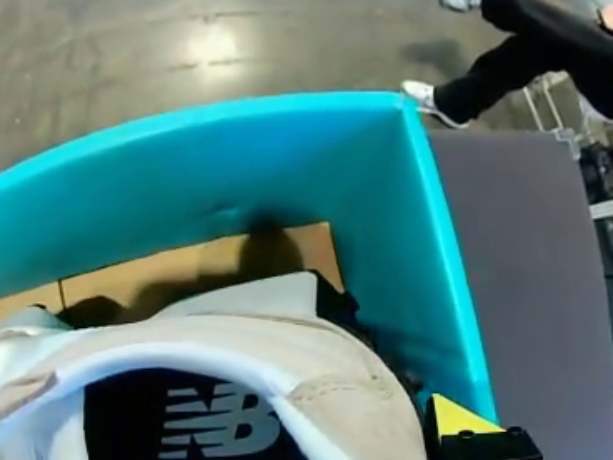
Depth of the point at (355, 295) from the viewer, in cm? Approximately 22.3 centimetres
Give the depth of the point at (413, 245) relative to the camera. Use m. Approximately 0.134 metres
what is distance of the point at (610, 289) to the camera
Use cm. Approximately 88.4 centimetres
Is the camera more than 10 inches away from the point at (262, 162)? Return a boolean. False
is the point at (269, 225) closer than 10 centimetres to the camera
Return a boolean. False
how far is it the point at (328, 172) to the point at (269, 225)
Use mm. Approximately 77 millimetres
